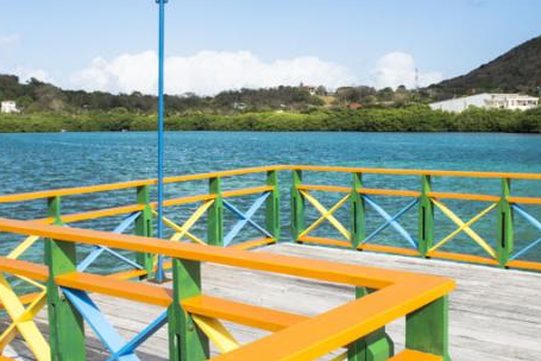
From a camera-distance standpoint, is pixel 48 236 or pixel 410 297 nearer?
pixel 410 297

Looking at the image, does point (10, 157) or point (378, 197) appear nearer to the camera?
point (378, 197)

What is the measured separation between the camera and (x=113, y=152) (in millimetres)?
66634

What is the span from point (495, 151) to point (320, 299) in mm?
65452

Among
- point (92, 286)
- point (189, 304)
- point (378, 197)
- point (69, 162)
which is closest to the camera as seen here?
point (189, 304)

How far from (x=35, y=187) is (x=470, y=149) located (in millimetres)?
54360

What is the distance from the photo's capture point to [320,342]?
1.40 m

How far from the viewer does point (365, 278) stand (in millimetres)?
1933

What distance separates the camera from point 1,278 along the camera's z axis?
3.54 meters

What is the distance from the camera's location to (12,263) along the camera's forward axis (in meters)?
3.40

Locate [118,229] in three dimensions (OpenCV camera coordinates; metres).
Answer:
(-1.49, 0.48, 6.13)

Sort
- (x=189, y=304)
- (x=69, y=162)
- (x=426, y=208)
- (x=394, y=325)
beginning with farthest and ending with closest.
(x=69, y=162)
(x=426, y=208)
(x=394, y=325)
(x=189, y=304)

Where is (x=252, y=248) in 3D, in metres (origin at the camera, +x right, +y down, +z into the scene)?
(-0.23, 0.89, 8.10)

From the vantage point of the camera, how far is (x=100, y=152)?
218 ft

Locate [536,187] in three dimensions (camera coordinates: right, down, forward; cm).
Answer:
(1518, 37, 3473)

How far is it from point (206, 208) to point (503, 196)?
141 inches

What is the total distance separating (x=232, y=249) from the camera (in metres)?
2.28

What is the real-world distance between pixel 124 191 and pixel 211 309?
2945 cm

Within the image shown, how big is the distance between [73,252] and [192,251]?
100 cm

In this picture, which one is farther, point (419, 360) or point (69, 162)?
point (69, 162)

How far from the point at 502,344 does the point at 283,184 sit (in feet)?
81.9

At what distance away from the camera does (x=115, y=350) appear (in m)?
2.64

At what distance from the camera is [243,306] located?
222 cm
